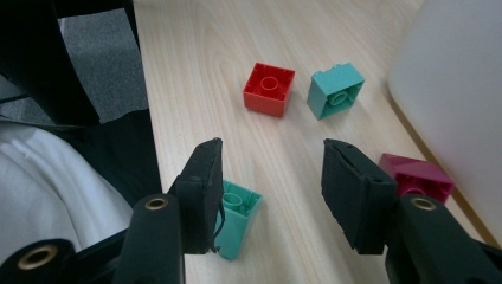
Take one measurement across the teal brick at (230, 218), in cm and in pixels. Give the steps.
True span ≈ 4.0 cm
Opposite edges: (218, 249), (243, 188)
Span in pixels = √((243 − 218)² + (249 − 188)²) = 66 px
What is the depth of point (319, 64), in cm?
22.7
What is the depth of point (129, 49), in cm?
114.0
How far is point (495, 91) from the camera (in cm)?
11.9
